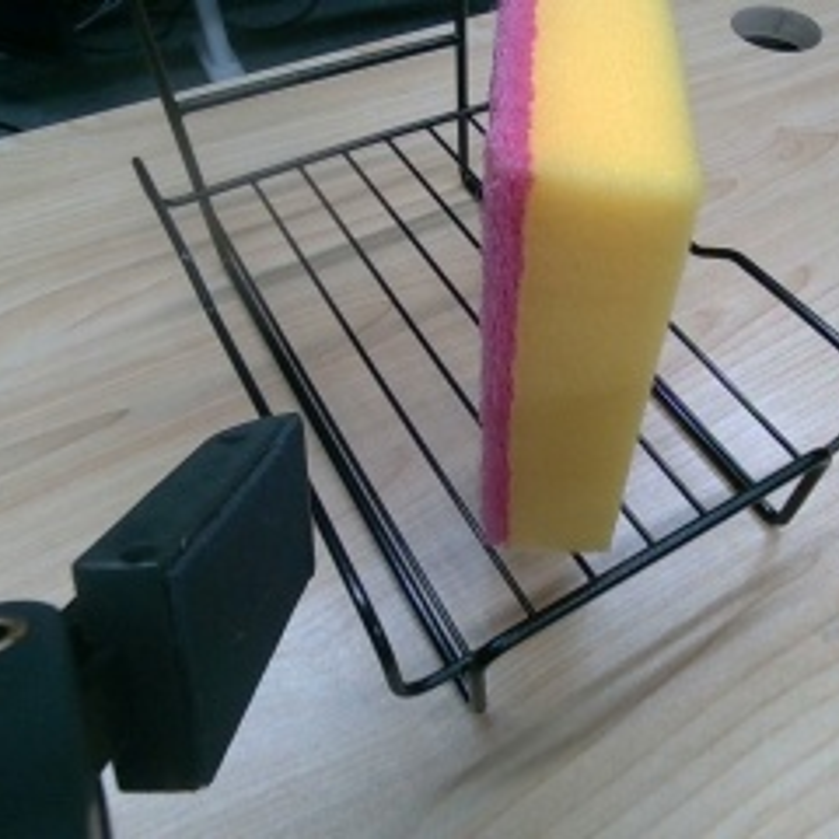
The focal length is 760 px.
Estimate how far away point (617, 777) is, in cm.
19.0
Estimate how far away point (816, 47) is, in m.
0.407
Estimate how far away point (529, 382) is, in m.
0.130
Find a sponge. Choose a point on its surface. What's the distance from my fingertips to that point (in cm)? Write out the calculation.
Where the fingertips would meet: at (571, 470), depth ≈ 11.4 cm
Sponge: at (592, 197), depth ≈ 10.0 cm
Forward = object depth - fingertip depth = 10.0 - 11.4 = -1.4 cm
Right of the fingertips ≈ 0.2 cm
Down from the fingertips ≈ -3.7 cm
Straight-line distance = √(forward² + right² + down²) = √((-1.4)² + 0.2² + (-3.7)²) = 4.0 cm
